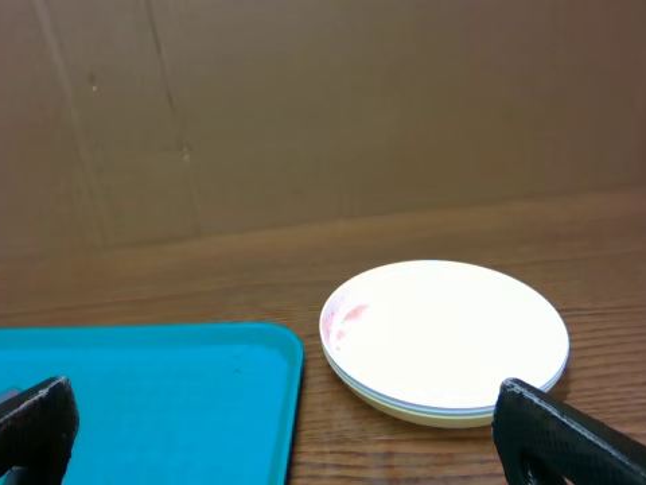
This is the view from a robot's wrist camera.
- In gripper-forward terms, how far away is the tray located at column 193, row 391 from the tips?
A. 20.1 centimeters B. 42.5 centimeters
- A
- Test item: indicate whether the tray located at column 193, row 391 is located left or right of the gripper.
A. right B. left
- B
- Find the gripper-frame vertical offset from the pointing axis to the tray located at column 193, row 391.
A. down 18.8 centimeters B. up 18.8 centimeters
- A
